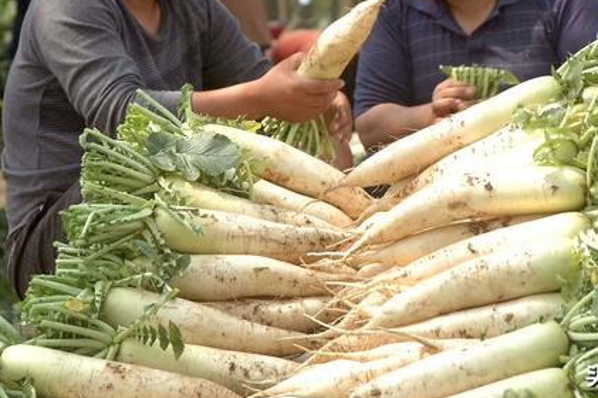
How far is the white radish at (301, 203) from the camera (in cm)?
413.3
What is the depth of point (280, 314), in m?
3.847
